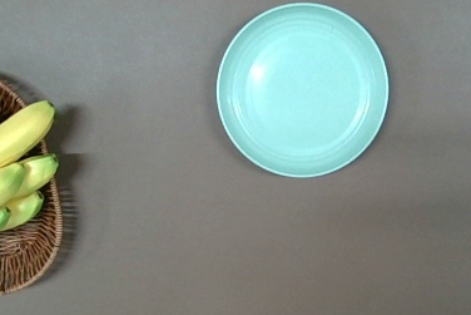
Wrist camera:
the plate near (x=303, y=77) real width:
8 inches
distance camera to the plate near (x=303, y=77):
23 inches
